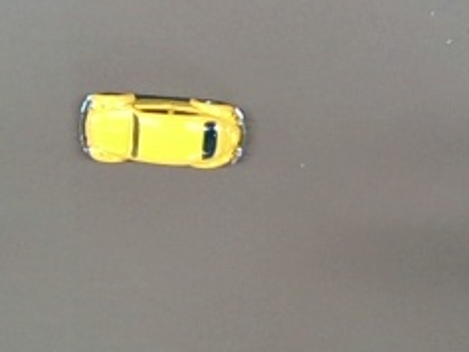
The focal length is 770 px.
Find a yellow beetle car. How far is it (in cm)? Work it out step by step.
Position in the image: (161, 133)
Opposite edges: (79, 126), (243, 136)
Span in pixels = √((243 − 79)² + (136 − 126)²) = 164 px
True span ≈ 11.2 cm
Distance = focal length × true span / span in pixels = 770 × 11.2 / 164 = 52.6 cm
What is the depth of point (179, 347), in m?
0.57
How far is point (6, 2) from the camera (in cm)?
52.3
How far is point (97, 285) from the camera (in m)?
0.56
